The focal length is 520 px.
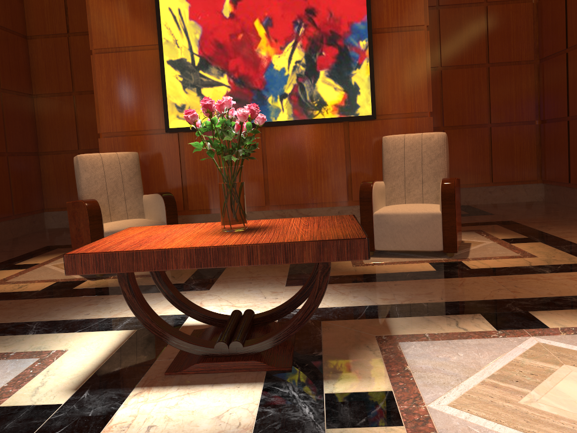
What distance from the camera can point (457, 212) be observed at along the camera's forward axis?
3979 mm

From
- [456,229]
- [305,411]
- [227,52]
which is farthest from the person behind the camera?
[227,52]

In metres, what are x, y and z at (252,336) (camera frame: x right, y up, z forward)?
(-0.17, -0.55, 2.39)

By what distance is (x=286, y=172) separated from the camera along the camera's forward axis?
499 centimetres

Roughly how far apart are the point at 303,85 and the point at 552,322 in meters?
3.13

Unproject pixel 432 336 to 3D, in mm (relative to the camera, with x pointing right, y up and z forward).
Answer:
(653, -541, 2380)

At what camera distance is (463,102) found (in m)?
6.94

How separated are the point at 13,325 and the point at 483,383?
2489mm

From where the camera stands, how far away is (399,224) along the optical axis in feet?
13.3

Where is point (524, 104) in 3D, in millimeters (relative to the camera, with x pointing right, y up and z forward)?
(3168, 1501, 6898)

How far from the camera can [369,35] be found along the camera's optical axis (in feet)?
15.5

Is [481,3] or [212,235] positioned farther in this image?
[481,3]

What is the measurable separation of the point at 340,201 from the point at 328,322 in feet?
8.03

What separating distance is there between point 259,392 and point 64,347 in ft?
3.76

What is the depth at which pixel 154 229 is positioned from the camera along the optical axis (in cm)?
255

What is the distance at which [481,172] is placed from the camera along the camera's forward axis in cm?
704

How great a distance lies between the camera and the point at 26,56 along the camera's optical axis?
7.10 metres

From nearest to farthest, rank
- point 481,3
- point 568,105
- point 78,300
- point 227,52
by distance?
point 78,300 → point 227,52 → point 568,105 → point 481,3

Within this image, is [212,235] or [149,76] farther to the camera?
[149,76]

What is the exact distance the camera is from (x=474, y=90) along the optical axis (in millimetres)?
6911

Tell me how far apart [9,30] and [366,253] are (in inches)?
264

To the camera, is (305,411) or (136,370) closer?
(305,411)

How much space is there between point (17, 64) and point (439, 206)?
585 centimetres
